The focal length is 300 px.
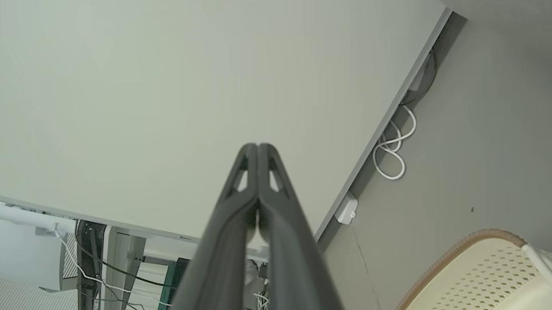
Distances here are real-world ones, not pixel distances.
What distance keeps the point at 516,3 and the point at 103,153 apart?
862 millimetres

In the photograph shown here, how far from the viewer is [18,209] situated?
970 millimetres

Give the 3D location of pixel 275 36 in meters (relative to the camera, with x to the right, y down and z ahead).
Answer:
(-0.003, -0.265, 0.655)

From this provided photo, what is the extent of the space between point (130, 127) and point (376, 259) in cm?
72.9

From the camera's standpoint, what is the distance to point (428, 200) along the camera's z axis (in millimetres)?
696

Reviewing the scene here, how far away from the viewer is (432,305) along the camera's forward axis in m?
0.482

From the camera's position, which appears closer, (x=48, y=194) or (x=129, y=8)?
(x=129, y=8)

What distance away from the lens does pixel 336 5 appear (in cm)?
63.2

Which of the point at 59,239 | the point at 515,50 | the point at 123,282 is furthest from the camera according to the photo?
the point at 123,282

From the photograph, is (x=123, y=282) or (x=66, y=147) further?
(x=123, y=282)

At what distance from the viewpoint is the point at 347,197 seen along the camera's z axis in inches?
38.21

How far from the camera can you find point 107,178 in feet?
2.716

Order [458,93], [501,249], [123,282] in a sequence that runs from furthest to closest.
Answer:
[123,282] > [458,93] > [501,249]

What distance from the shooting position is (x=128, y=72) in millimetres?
667

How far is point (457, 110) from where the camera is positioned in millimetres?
674

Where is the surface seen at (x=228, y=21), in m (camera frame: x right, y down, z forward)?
(-0.102, -0.289, 0.630)

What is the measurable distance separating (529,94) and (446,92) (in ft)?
0.650

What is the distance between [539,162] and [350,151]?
1.386 ft

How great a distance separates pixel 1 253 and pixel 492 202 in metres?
1.538

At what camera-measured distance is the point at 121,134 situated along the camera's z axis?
75.6cm

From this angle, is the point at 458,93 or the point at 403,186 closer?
the point at 458,93

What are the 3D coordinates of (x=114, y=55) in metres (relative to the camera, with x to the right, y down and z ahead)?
(-0.366, -0.224, 0.643)

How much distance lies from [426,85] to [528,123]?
0.291 metres
